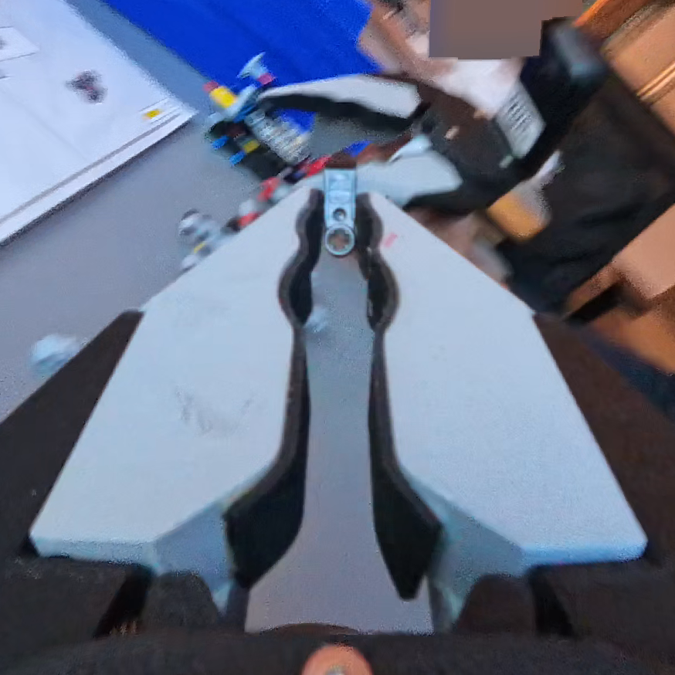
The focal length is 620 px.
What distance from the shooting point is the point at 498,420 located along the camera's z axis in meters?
0.080

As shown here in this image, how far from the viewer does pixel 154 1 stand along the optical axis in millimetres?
432

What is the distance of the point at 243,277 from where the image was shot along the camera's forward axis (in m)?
0.102

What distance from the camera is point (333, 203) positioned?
13.5 cm

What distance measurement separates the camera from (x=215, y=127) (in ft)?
1.378

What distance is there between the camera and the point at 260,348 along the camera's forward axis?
9.0cm

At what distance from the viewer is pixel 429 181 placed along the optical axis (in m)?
0.337

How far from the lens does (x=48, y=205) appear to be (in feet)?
0.881

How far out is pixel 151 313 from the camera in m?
0.096
